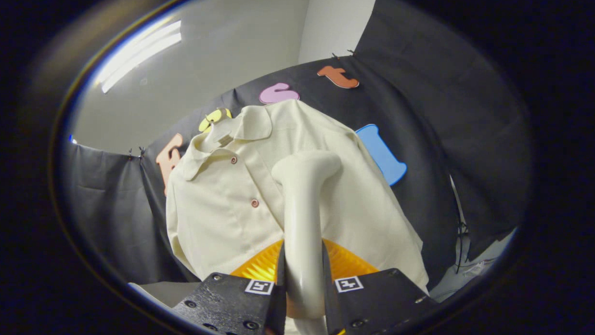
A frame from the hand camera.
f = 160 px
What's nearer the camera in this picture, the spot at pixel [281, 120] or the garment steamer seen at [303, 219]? garment steamer seen at [303, 219]
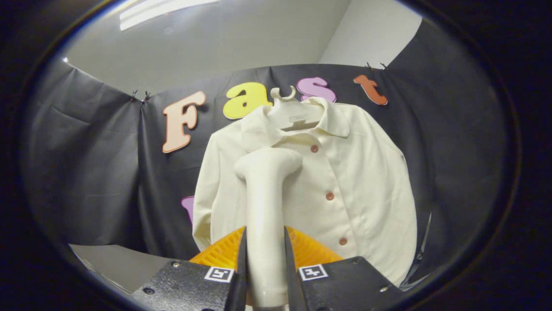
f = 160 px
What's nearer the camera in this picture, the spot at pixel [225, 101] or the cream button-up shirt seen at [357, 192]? cream button-up shirt seen at [357, 192]
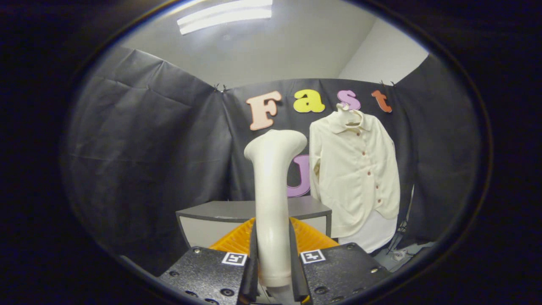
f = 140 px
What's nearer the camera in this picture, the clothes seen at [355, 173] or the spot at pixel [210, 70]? clothes seen at [355, 173]
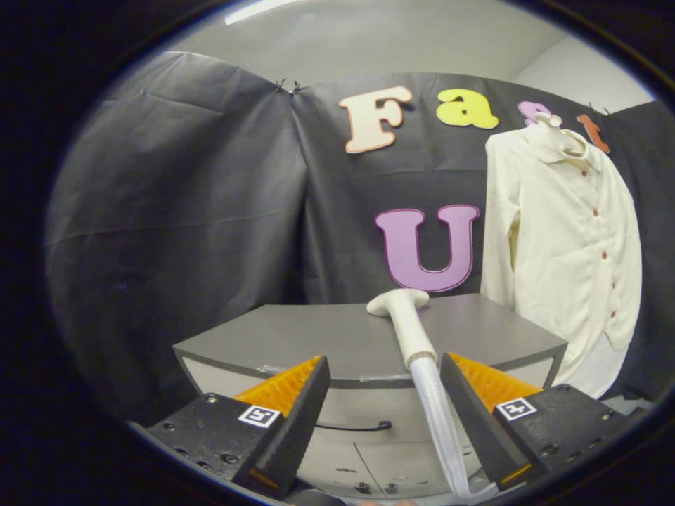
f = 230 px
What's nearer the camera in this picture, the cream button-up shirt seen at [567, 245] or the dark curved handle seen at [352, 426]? dark curved handle
